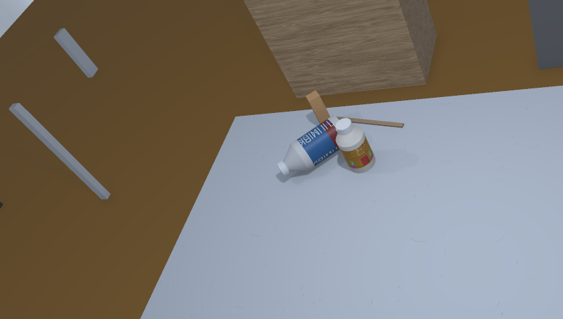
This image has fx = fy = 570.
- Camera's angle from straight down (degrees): 49
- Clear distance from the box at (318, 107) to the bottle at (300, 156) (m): 0.028
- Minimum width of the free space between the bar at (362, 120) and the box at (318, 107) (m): 0.006
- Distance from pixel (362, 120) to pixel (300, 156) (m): 0.168
